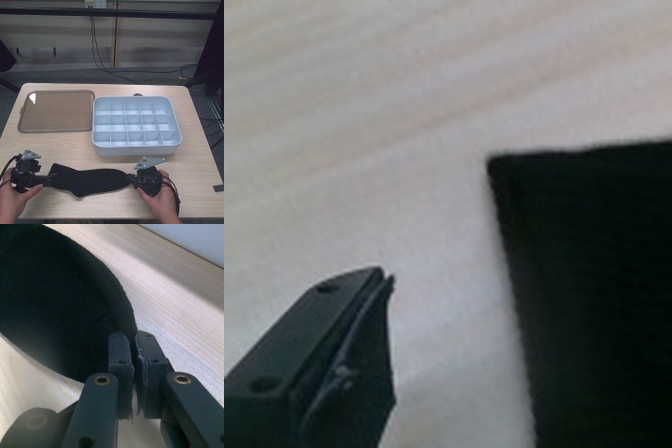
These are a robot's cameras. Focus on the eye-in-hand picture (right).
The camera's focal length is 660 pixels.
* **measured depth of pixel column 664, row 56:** 0.165 metres
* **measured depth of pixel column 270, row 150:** 0.154 metres
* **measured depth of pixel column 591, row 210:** 0.141 metres
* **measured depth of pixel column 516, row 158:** 0.153 metres
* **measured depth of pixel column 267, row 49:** 0.164 metres
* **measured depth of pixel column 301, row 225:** 0.147 metres
